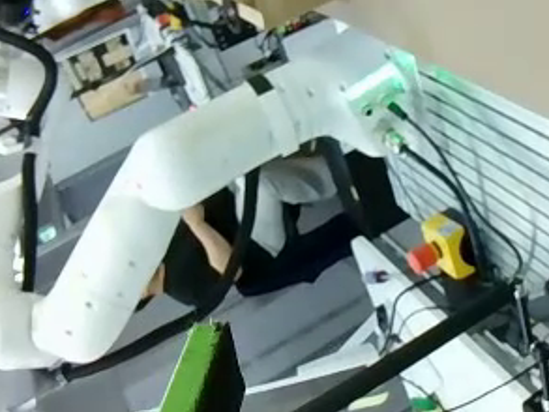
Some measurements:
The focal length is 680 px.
Input: how far between the spot at (302, 212) and the spot at (207, 111)
1. 144.0 centimetres
2. 74.3 centimetres
3. 38.4 centimetres
4. 279.1 centimetres
Output: 4
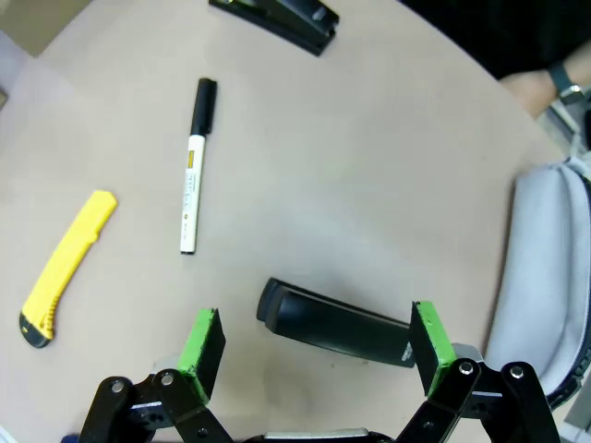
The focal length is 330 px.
Input: how far between the spot at (259, 117) and the spot at (488, 332)
1. 197.6 centimetres
2. 102.1 centimetres
3. 52.8 centimetres
4. 27.3 centimetres
Output: 4
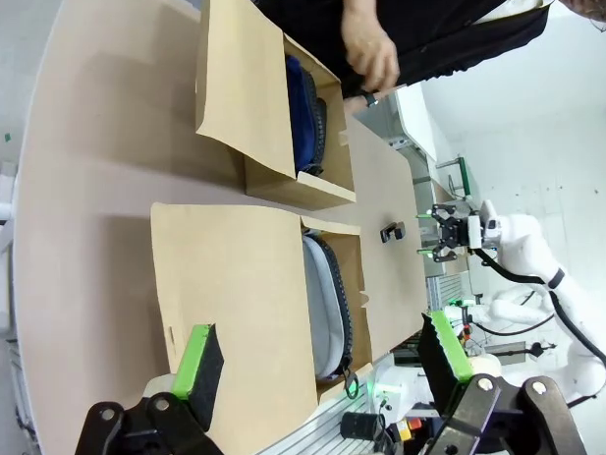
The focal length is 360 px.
Input: how far between the spot at (249, 220) and the spot at (227, 120)
1. 6.4 centimetres
2. 10.6 centimetres
Output: 2
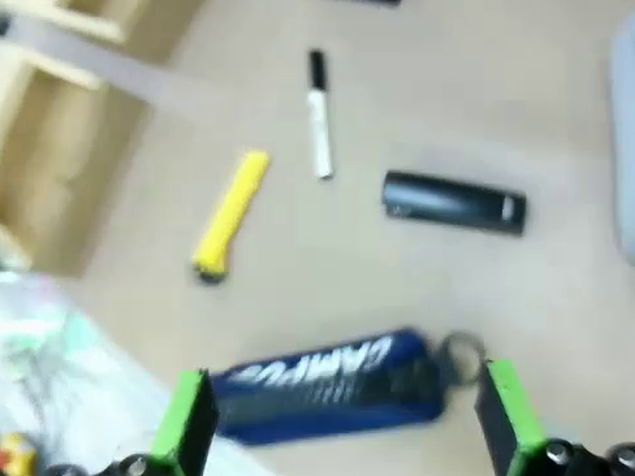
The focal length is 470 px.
Input: how far between the spot at (93, 367) and the spot at (396, 186)
1. 12.3 centimetres
2. 36.3 centimetres
3. 21.1 centimetres
4. 62.5 centimetres
Output: 4
